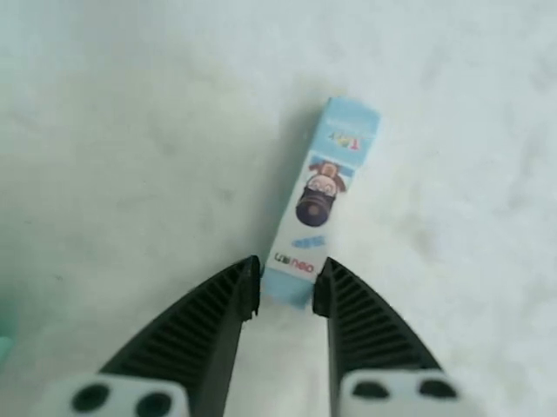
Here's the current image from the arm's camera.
1. From where this photo was taken, how far away is the eraser at pixel x=318, y=195?
a. 5.1 cm b. 10.8 cm
b
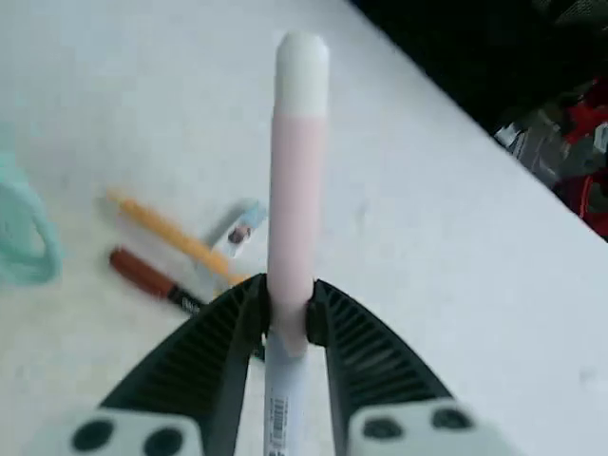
2. From where this photo was taken, how far away is the white cap at pixel x=302, y=78?
a. 10.5 cm b. 30.4 cm c. 6.2 cm d. 17.9 cm
a
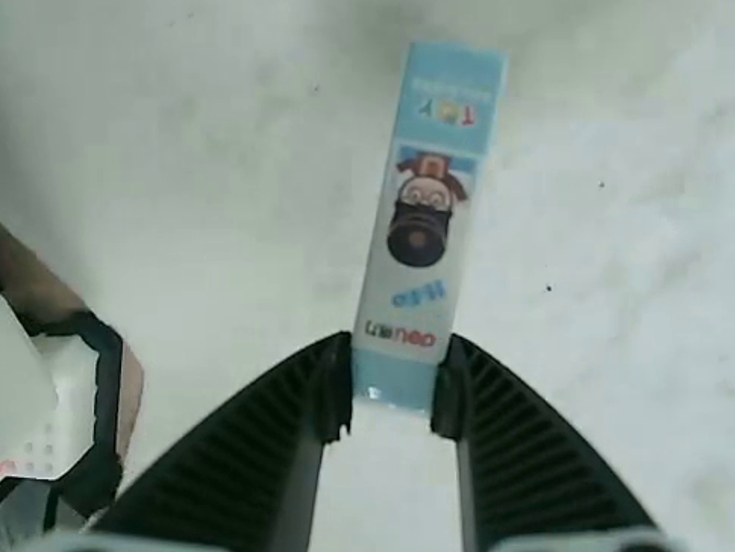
3. From where this photo was taken, how far away is the pale-blue rectangular eraser at pixel x=425, y=205?
a. 7.3 cm b. 12.3 cm
b
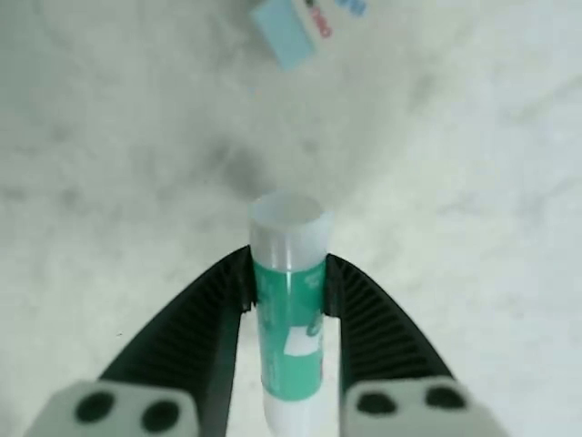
4. From where this photo was taken, how far away is pixel x=30, y=44?
a. 17.9 cm b. 25.2 cm c. 12.8 cm
c
